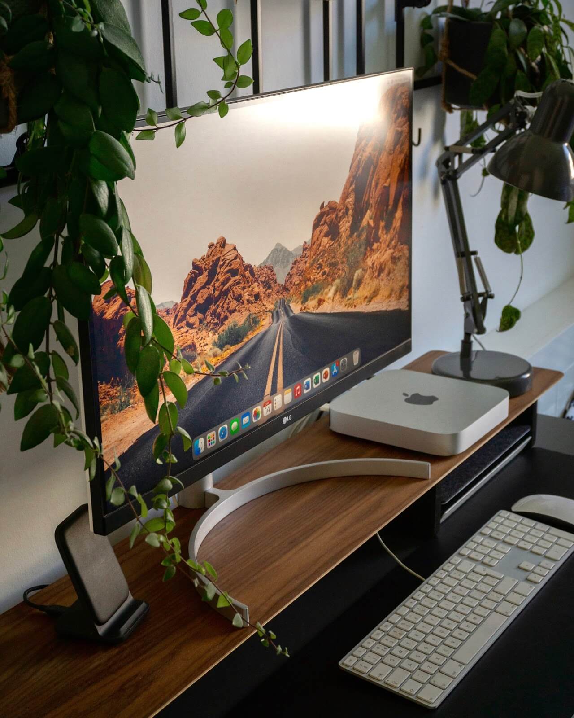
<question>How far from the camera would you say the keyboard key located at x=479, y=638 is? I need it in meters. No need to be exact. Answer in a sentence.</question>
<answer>The distance between the lens and the keyboard key located at x=479, y=638 is 1.19 metres.</answer>
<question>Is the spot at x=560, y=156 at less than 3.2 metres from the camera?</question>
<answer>yes</answer>
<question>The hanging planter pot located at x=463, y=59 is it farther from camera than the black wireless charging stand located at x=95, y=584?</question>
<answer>yes</answer>
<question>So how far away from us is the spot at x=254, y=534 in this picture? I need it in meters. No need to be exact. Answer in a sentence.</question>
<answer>The spot at x=254, y=534 is at a depth of 1.23 metres.</answer>
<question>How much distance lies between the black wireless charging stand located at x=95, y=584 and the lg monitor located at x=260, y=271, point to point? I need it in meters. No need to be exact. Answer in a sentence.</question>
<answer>A string stretched from the black wireless charging stand located at x=95, y=584 to the lg monitor located at x=260, y=271 would measure 0.34 metres.</answer>
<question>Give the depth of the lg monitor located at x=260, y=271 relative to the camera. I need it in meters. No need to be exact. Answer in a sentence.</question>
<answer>The lg monitor located at x=260, y=271 lies at roughly 1.21 metres from the camera.</answer>
